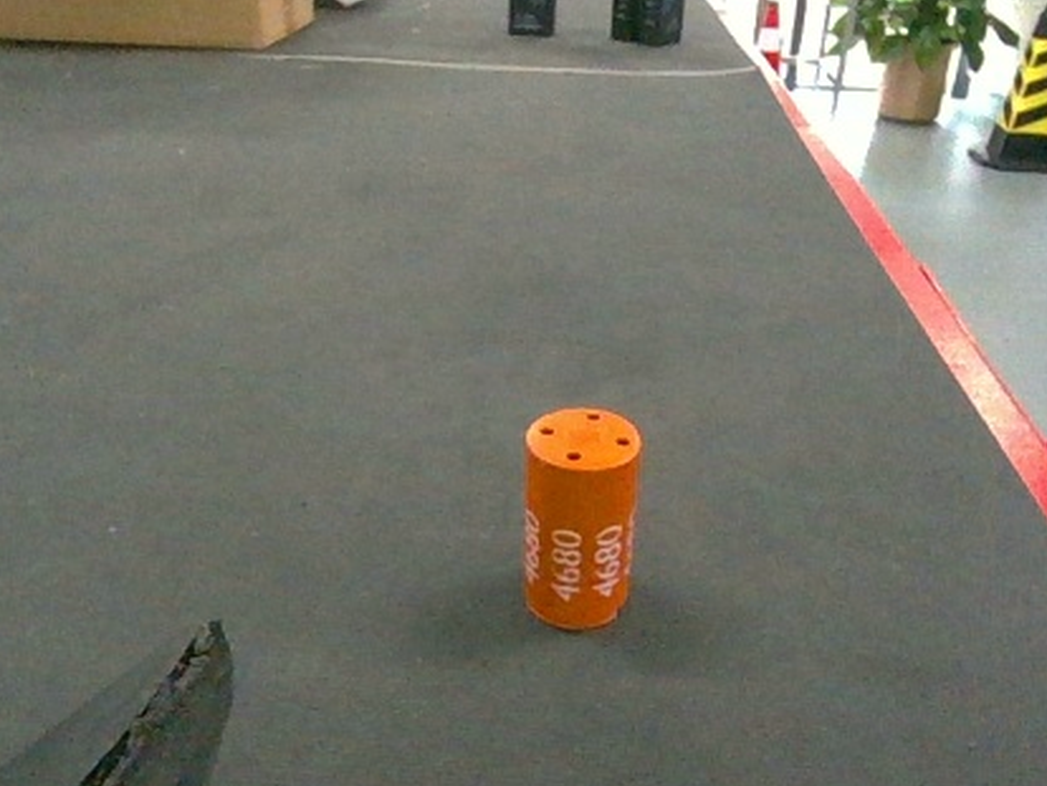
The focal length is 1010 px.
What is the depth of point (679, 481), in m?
0.502
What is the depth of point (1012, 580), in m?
0.441
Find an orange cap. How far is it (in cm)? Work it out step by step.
Pixel: (580, 516)
Edge pixels: (584, 408), (584, 630)
Size in pixels = 630 - 408 = 222 px
Actual size ~ 8.9 cm
Depth = focal length * actual size / size in pixels = 1010 * 8.9 / 222 = 40.5 cm
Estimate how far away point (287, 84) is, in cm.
127.8
